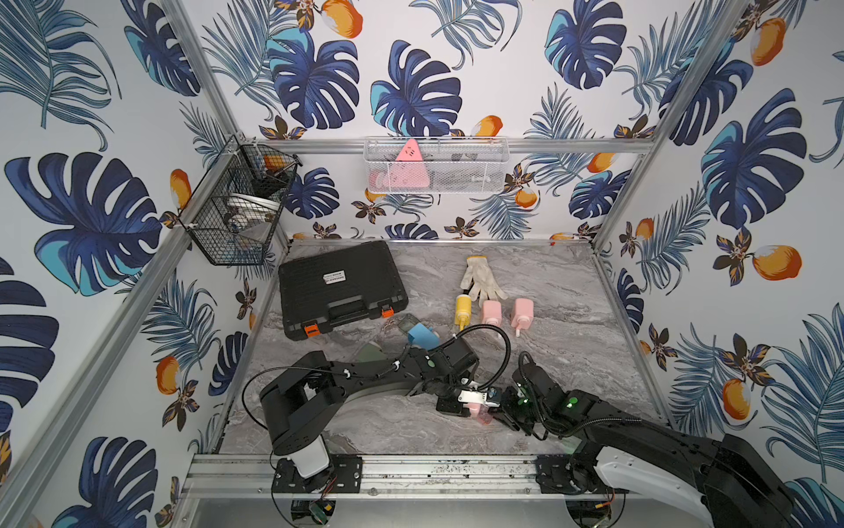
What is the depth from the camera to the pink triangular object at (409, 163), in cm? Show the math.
Edge pixels: (409, 138), (409, 188)
True size: about 13.6 cm
Apparent size = 188 - 138 = 50 px
Focal length: about 330 px
Depth = focal length * true size / apparent size = 330 * 13.6 / 50 = 89.8 cm
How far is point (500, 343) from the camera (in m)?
0.979
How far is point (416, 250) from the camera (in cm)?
123.1
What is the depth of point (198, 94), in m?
0.810
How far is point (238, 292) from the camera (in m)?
0.985
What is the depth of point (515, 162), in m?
1.026
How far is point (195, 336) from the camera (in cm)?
79.5
